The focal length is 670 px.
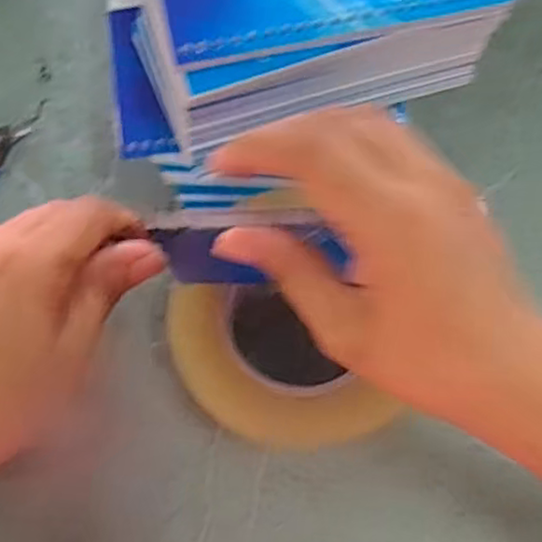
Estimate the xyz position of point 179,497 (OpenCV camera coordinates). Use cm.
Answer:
(-4.8, 12.0, 35.6)

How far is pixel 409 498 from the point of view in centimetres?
34.9

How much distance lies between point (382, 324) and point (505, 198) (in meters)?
0.235

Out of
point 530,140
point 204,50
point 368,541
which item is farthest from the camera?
point 530,140

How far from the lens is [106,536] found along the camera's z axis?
1.151ft

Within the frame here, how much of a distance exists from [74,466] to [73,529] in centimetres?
3.2

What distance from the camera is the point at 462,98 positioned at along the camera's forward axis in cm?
42.1

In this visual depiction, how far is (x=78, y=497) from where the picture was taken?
0.356 m

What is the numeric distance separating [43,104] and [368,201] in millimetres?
306

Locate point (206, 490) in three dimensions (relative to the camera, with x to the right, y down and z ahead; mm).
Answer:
(-34, 117, 357)

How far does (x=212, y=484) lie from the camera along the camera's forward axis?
0.357 meters

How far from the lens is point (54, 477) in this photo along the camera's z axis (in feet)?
1.177

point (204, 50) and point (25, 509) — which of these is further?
point (25, 509)

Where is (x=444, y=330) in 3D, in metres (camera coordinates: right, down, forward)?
(0.050, 0.017, 0.193)

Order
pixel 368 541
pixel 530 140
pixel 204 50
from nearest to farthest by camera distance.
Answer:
pixel 204 50
pixel 368 541
pixel 530 140

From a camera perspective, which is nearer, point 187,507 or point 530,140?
point 187,507

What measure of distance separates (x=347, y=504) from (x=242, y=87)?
0.219m

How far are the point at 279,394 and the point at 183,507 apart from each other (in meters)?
0.089

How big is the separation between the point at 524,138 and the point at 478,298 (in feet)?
0.847

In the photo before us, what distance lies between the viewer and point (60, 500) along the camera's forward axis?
1.168ft

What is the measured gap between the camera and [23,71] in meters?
0.434

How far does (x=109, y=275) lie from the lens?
24.7 centimetres

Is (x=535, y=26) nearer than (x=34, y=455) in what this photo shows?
No
